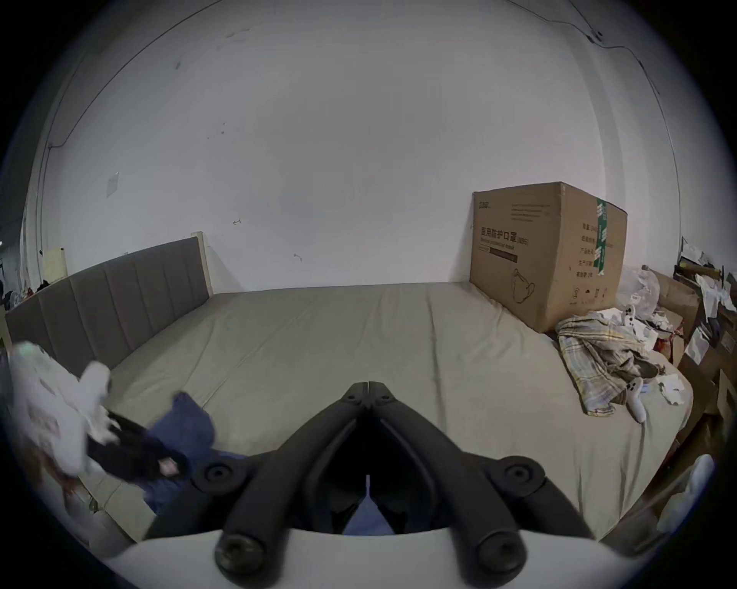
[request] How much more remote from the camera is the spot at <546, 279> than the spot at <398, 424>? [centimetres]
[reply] 47.7
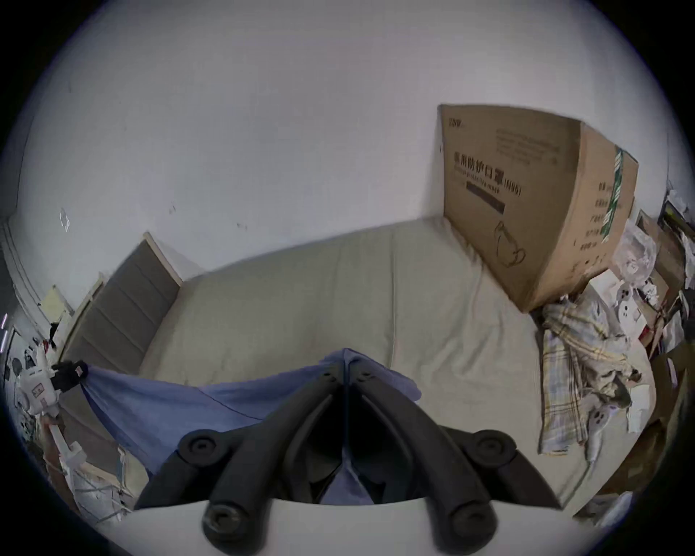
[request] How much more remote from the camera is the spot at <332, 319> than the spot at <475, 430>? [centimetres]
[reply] 28.7
